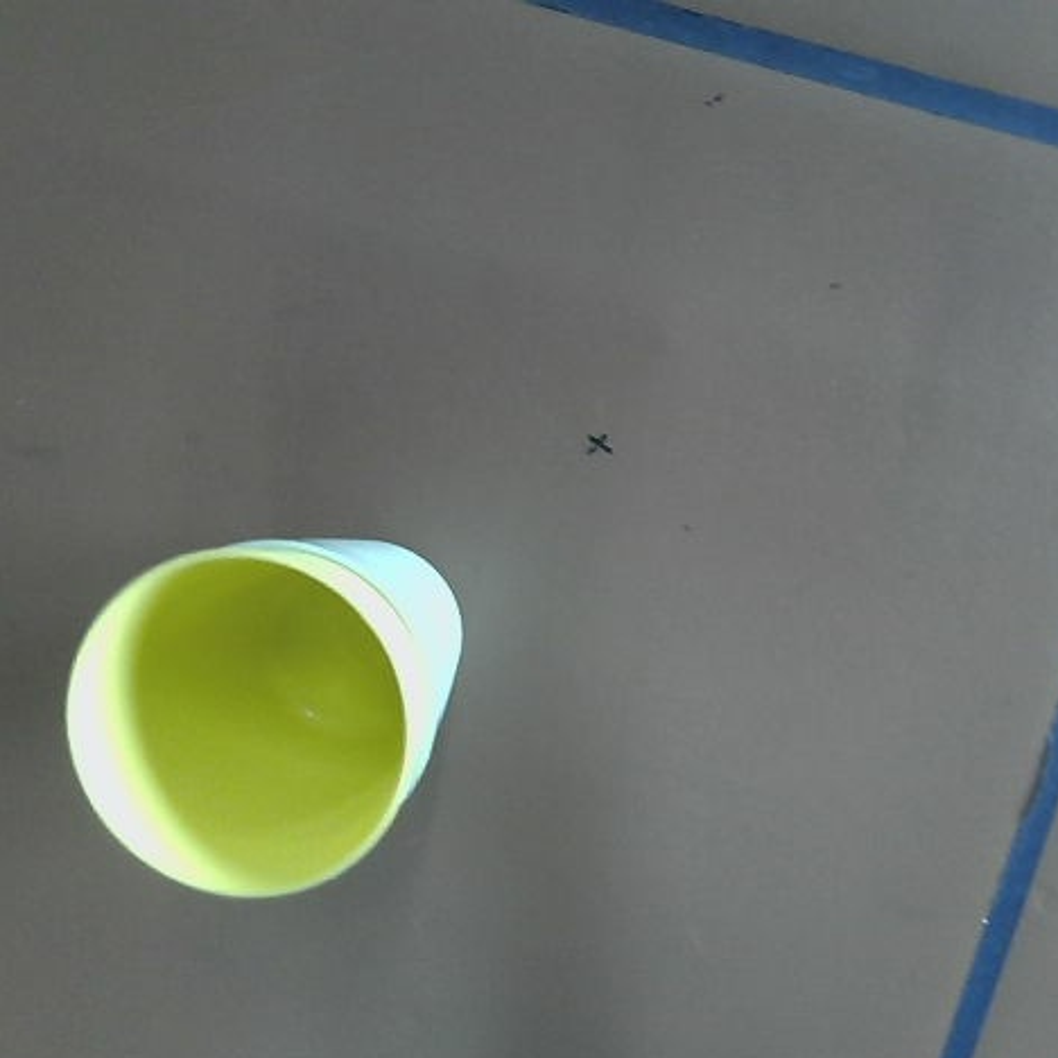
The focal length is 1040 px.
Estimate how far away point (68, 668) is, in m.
0.34
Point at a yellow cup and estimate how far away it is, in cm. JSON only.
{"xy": [258, 690], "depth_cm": 29.0}
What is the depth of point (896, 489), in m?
0.34
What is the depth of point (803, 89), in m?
0.32
